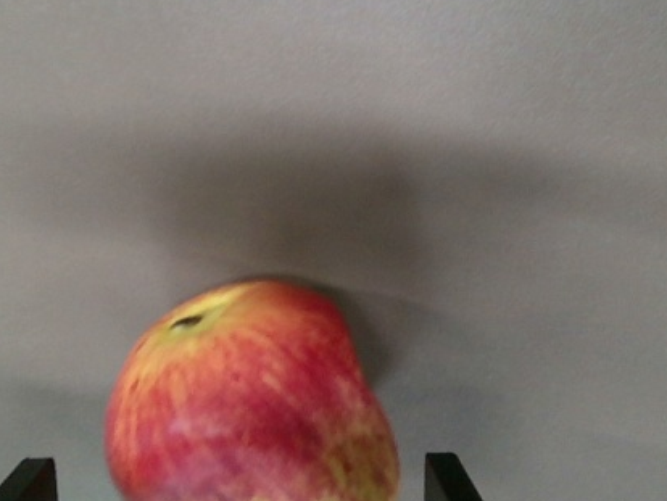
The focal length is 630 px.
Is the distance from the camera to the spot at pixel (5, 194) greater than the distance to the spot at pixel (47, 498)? yep
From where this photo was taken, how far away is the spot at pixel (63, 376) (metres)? I'd say 0.194 m.
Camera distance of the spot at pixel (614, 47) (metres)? It's 0.151 m away.
